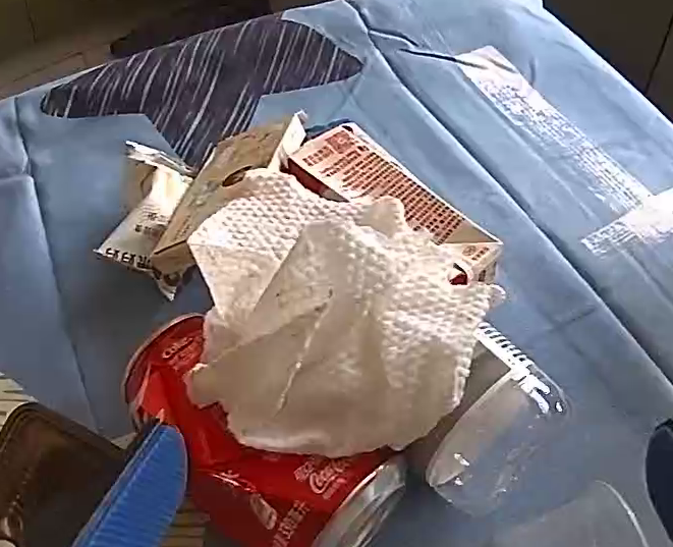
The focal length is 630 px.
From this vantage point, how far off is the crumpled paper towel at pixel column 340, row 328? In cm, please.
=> approximately 21.4 cm
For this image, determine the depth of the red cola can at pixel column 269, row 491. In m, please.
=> approximately 0.207 m
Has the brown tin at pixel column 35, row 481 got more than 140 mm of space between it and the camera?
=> yep
